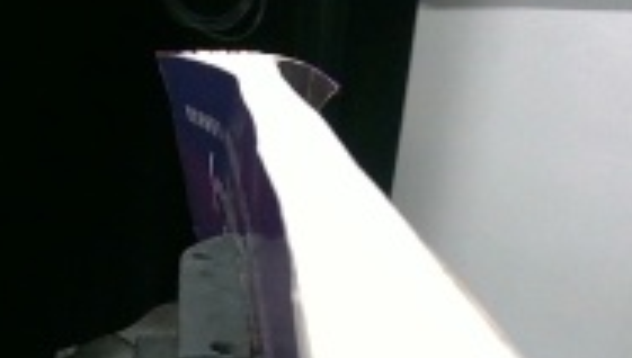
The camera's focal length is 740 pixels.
Question: depth from camera for pixel [18, 86]
Give it in metres.
Answer: 1.33 m

Question: depth from camera for pixel [468, 48]
Give it in metres.
Answer: 1.69 m

Question: depth from camera for pixel [555, 336]
Give it in metres.
Answer: 1.65 m

Question: depth from camera for pixel [143, 221]
Give it in metres.
Answer: 1.63 m

Question: depth from camera for pixel [444, 211]
Give it in metres.
Answer: 1.80 m

Question: depth from camera for pixel [366, 72]
Give it in metres.
Answer: 1.56 m

Question: Report the point-to-point distance between pixel [366, 72] and pixel [18, 86]. Give it in metres.
Answer: 0.69 m

Question: Say how far pixel [468, 48] is from pixel [444, 211]. Give it in metres.
Answer: 0.37 m

